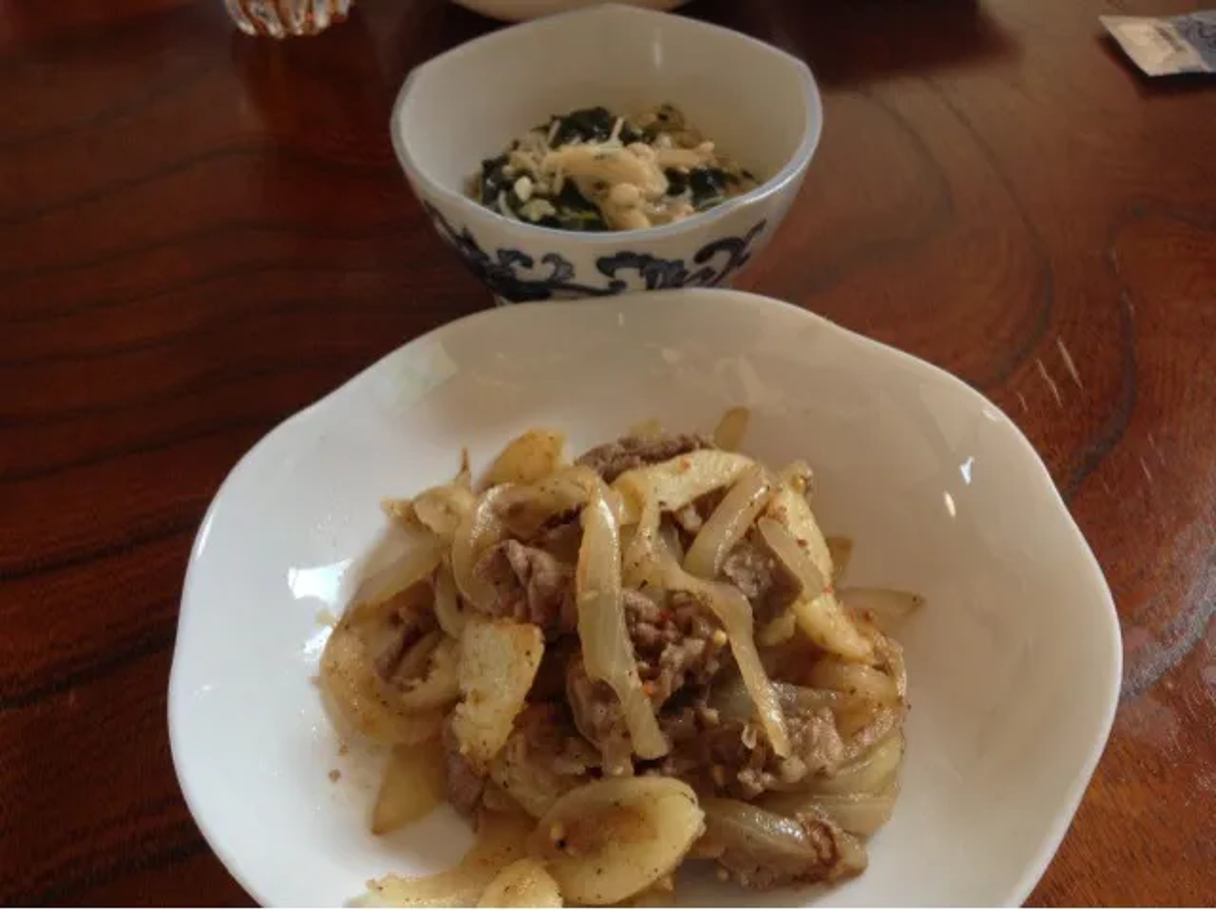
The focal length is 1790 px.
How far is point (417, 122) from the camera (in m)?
0.49
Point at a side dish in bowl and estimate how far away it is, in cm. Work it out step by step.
Pixel: (610, 173)
Opposite edges: (470, 181), (747, 170)
Span in the image = √((747 - 470)² + (181 - 170)²) = 277 px
Real span ≈ 7.8 cm
Depth = focal length × real span / span in the image = 1790 × 7.8 / 277 = 50.4 cm
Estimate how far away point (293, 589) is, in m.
0.41
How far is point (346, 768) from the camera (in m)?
0.39
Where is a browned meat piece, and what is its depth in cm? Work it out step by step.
Pixel: (660, 669)
Opposite edges: (584, 736), (703, 608)
Span in the image = √((703 - 584)² + (736 - 608)²) = 175 px
Real span ≈ 3.8 cm
Depth = focal length × real span / span in the image = 1790 × 3.8 / 175 = 38.9 cm
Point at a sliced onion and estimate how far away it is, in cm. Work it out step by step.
Pixel: (610, 625)
Opposite edges: (586, 506), (643, 757)
Span in the image = √((643 - 586)² + (757 - 506)²) = 257 px
Real span ≈ 5.5 cm
Depth = focal length × real span / span in the image = 1790 × 5.5 / 257 = 38.3 cm
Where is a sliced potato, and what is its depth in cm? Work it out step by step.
Pixel: (493, 684)
Opposite edges: (474, 766), (510, 622)
Span in the image = √((510 - 474)² + (766 - 622)²) = 148 px
Real span ≈ 3.2 cm
Depth = focal length × real span / span in the image = 1790 × 3.2 / 148 = 38.7 cm
